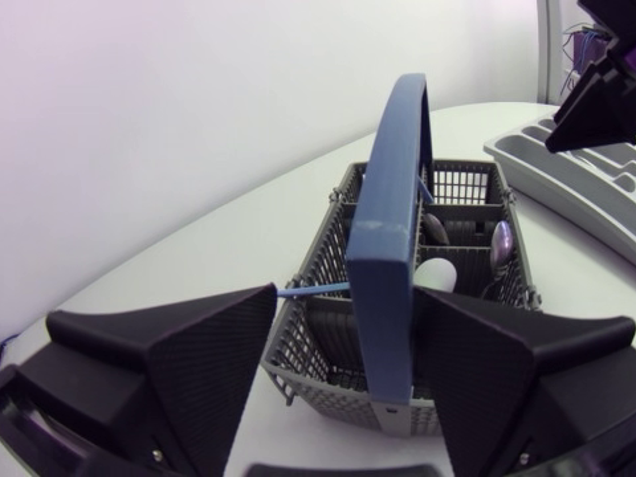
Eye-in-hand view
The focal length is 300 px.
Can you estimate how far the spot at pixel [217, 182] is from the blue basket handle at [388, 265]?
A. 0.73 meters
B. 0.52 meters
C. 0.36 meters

B

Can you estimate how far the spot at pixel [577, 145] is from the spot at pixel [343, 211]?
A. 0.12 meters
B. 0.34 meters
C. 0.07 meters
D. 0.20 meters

D

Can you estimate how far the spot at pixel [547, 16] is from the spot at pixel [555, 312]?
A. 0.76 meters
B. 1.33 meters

A

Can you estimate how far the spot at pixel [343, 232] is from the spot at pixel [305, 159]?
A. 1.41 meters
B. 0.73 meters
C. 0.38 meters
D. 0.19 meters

C

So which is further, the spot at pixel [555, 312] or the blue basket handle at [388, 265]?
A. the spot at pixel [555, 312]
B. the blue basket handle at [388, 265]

A

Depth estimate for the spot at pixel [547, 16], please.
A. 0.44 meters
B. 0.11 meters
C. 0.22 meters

A

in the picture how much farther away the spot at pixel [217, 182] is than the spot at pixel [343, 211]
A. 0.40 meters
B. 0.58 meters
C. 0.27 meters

C

